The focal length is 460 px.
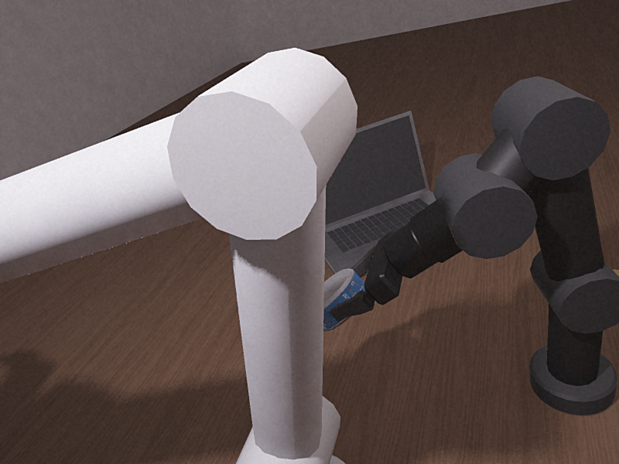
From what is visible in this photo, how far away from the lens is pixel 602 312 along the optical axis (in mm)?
540

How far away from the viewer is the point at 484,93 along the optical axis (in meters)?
1.854

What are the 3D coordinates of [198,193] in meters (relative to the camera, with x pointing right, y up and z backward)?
(-0.071, 0.024, -0.294)

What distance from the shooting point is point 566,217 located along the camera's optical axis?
1.621 ft

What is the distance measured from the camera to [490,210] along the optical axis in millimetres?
446

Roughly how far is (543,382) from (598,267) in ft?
0.650

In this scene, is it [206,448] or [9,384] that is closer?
[206,448]

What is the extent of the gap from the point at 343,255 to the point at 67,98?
2138 millimetres

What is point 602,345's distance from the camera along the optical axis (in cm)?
70.9

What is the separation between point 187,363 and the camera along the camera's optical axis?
89.2 centimetres

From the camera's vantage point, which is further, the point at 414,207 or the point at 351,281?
the point at 414,207

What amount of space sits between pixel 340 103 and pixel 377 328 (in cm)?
61.3

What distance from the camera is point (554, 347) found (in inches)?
24.23

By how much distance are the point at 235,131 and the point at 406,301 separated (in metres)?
0.705

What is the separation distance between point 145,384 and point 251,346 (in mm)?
574

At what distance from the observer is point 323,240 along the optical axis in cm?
35.9

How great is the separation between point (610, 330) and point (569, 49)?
6.089 feet

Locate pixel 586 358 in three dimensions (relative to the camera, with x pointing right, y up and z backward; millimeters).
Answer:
(357, -163, -595)

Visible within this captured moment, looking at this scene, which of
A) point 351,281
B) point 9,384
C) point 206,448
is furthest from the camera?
point 9,384

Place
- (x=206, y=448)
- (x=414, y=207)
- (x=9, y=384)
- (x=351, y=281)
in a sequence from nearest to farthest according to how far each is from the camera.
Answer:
(x=351, y=281) < (x=206, y=448) < (x=9, y=384) < (x=414, y=207)

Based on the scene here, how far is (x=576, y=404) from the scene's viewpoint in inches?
24.01

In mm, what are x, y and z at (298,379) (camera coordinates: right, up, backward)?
(-10, -130, -408)
